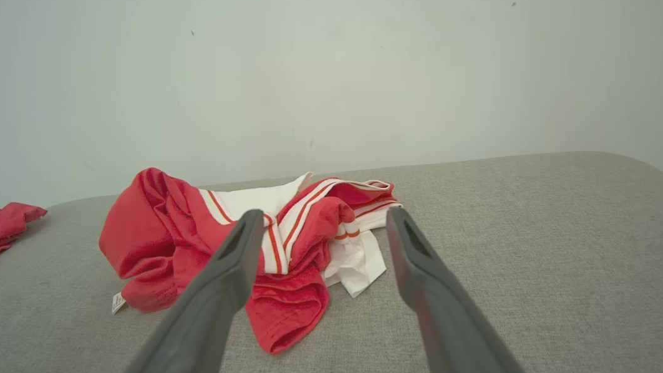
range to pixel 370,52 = 552 mm
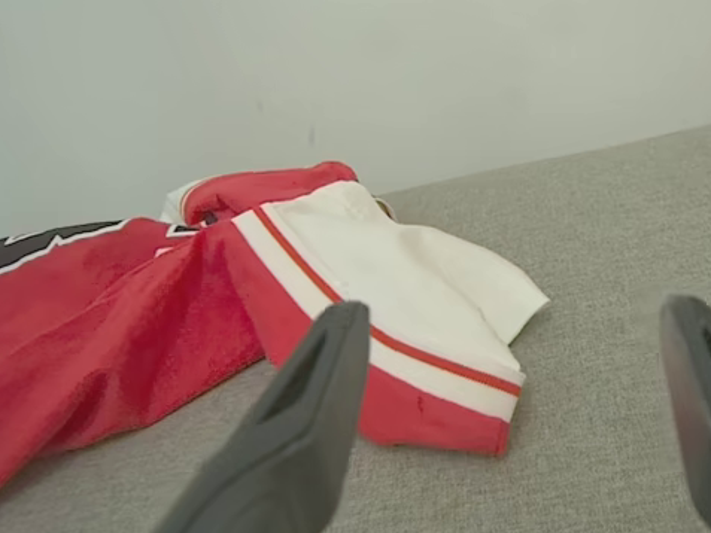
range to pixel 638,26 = 560 mm
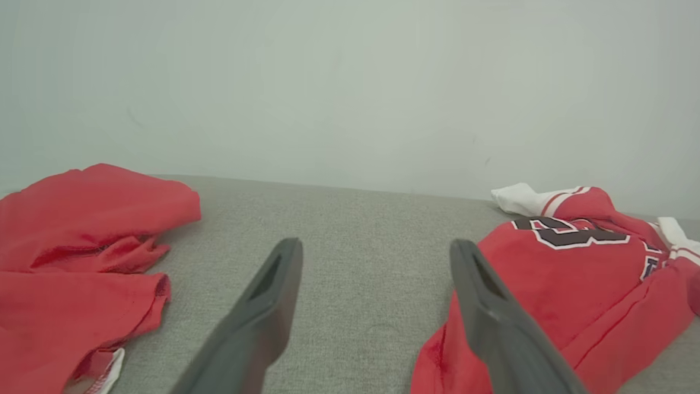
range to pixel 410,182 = 638 mm
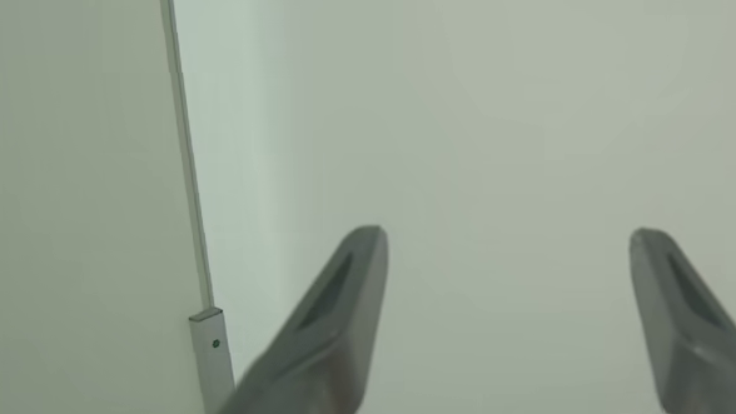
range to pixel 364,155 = 801 mm
